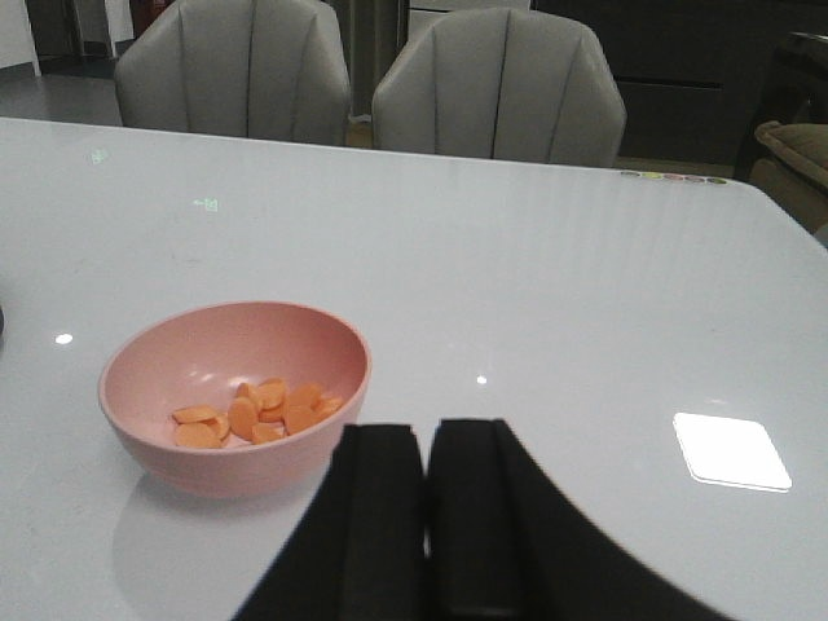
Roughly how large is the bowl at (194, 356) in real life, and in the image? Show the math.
Real span ≈ 12.2 cm
Edges: (98, 399), (362, 399)
Span in the image = 362 - 98 = 264 px
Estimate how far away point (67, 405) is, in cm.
38.4
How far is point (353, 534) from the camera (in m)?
0.081
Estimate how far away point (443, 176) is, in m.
0.815
